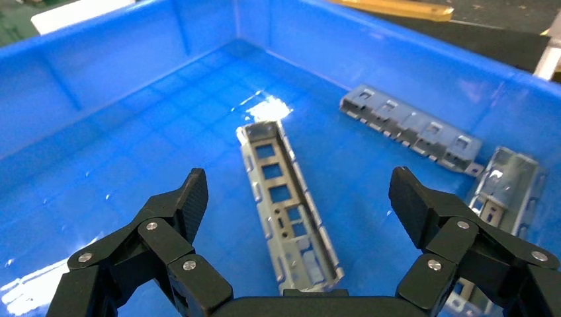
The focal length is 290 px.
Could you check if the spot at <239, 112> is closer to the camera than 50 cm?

yes

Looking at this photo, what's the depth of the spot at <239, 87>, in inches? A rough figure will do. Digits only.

12

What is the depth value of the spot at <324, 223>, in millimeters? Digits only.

202

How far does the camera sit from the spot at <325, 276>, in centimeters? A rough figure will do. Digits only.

17

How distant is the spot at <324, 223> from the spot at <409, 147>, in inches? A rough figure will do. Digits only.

4

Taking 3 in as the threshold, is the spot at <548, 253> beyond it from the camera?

yes

